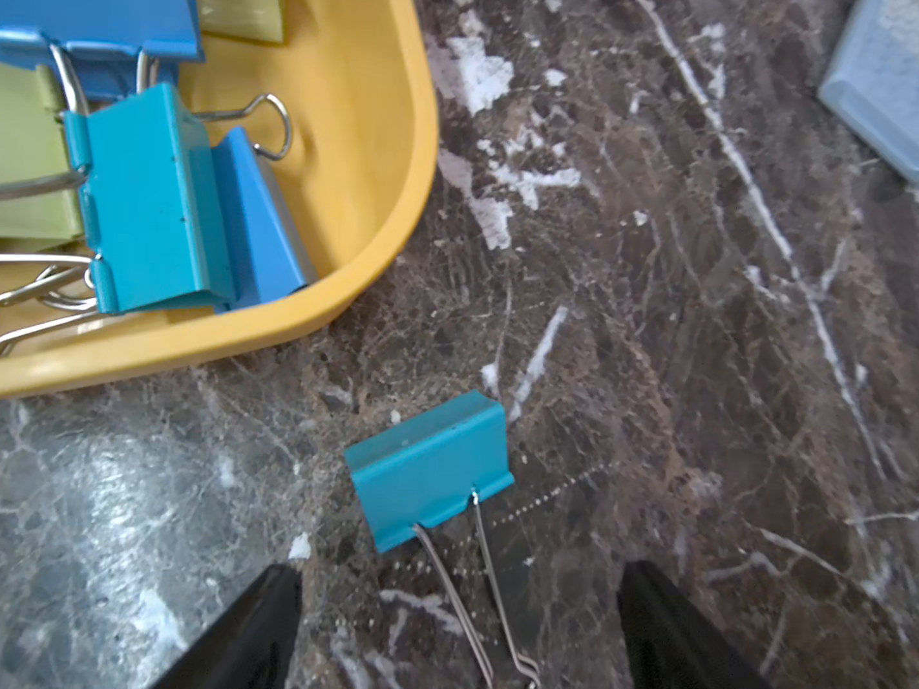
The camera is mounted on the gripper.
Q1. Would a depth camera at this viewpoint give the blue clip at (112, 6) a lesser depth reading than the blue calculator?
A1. yes

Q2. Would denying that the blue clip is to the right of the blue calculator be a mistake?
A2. no

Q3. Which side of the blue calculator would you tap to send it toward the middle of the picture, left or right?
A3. right

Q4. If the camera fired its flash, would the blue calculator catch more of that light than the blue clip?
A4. no

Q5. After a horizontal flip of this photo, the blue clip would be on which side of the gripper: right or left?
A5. right

